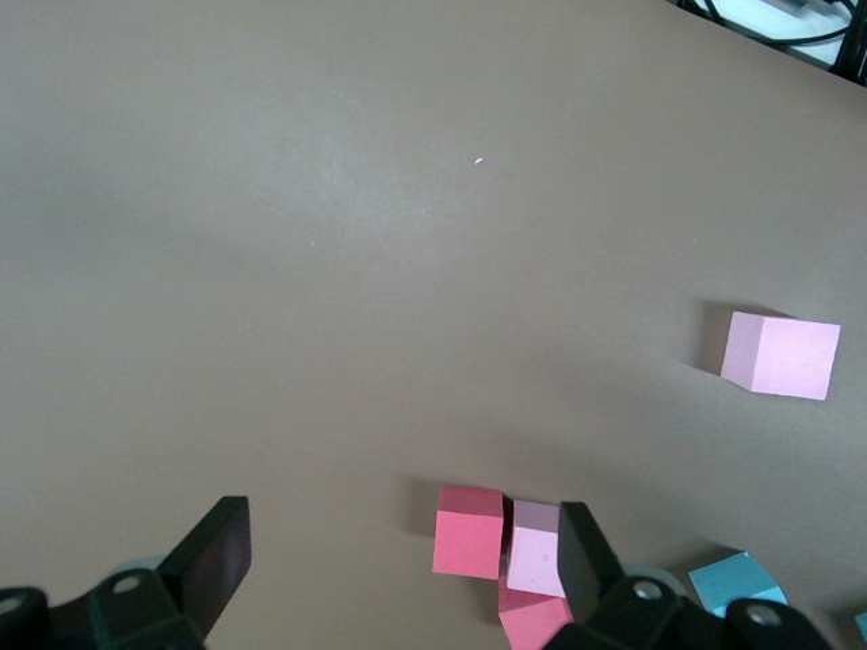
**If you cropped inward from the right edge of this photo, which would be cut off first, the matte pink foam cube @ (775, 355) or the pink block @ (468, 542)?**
the matte pink foam cube

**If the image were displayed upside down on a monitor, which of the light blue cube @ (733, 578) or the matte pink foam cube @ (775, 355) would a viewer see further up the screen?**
the light blue cube

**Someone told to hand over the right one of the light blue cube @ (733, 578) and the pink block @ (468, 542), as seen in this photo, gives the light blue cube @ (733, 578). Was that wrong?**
no

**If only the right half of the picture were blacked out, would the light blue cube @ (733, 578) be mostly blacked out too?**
yes

